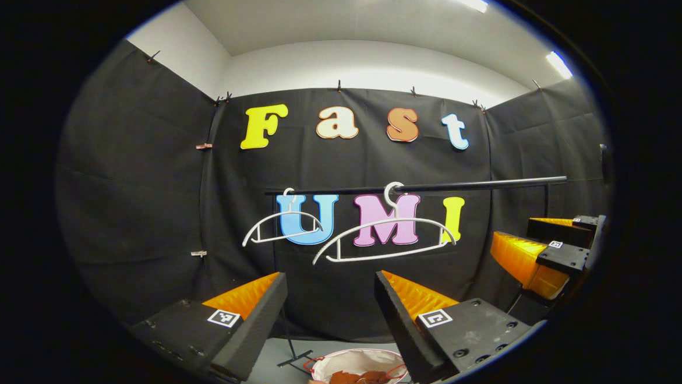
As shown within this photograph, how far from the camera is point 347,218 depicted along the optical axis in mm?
958

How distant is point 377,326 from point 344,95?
1725 millimetres

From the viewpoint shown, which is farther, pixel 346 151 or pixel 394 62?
pixel 394 62

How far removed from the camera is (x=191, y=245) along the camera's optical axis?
0.74m

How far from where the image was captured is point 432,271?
91.7cm

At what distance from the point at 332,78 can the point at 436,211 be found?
1.34 metres

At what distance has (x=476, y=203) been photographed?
953mm

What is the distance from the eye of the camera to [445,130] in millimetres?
1036

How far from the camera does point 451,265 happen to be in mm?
923

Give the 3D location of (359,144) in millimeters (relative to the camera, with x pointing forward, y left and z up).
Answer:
(1020, -105, 307)

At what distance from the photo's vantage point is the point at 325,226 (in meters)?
0.95

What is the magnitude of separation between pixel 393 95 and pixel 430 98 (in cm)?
29.1

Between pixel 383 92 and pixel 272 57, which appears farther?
pixel 272 57

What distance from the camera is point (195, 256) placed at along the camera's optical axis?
753 mm

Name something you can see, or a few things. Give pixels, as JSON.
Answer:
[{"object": "clothes", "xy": [359, 380]}]

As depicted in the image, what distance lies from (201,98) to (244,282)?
1.40 metres

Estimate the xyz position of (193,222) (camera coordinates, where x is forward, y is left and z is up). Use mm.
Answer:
(788, 826, -203)

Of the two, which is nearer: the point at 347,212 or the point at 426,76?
the point at 347,212
